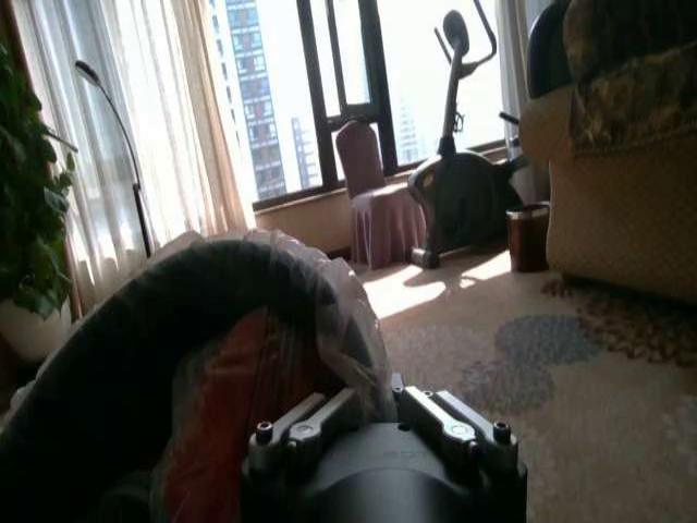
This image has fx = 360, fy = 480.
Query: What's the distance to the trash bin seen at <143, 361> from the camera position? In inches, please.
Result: 8.5 inches
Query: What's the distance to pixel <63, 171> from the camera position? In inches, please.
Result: 85.9 inches
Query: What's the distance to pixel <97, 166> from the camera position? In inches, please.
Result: 101.9 inches
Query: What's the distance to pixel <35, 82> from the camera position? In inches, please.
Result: 95.5 inches
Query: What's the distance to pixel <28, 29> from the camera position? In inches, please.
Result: 94.5 inches
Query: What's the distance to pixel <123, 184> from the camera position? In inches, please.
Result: 104.1 inches
